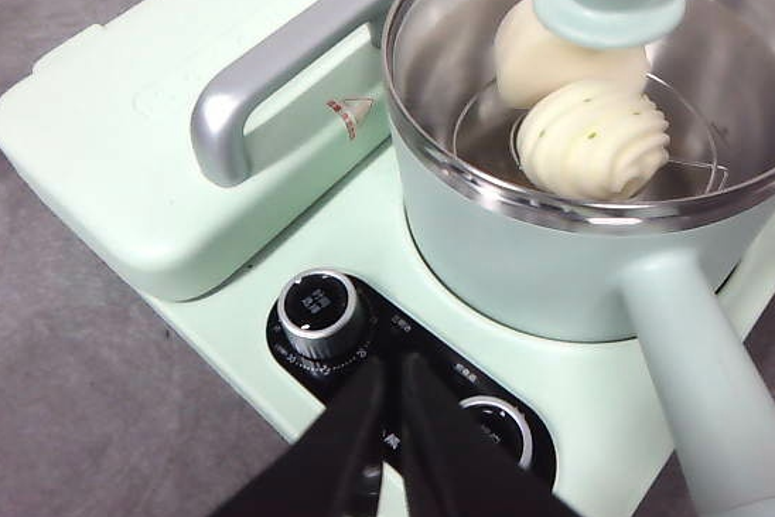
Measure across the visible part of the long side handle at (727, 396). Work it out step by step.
Physical size ≈ 2.8 cm
Endpoints: (669, 426), (761, 379)
Apparent size = √((761 − 669)² + (426 − 379)²) = 103 px
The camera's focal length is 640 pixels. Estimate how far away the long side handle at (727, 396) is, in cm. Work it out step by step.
Distance from the camera = focal length × physical size / apparent size = 640 × 2.8 / 103 = 17.4 cm
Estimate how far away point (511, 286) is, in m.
0.24
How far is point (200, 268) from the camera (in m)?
0.27
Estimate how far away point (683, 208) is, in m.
0.19
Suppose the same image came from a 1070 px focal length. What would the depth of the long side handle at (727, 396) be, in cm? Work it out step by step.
Distance from the camera = focal length × physical size / apparent size = 1070 × 2.8 / 103 = 29.1 cm
